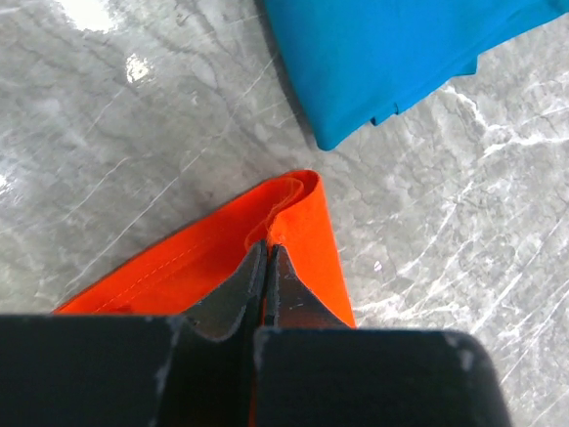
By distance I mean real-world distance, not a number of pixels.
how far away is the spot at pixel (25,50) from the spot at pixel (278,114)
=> around 10.7 cm
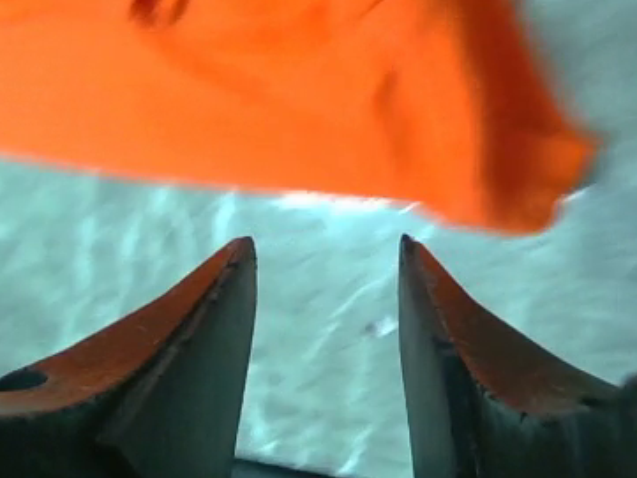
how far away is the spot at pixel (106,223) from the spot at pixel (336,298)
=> around 12.8 cm
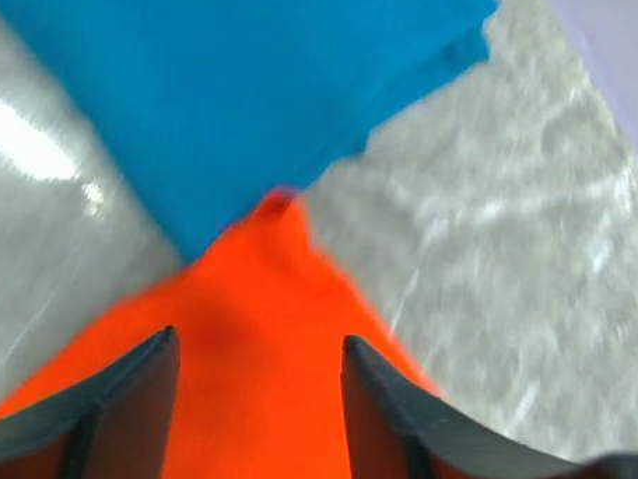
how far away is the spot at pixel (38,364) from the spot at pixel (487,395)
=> around 27.1 cm
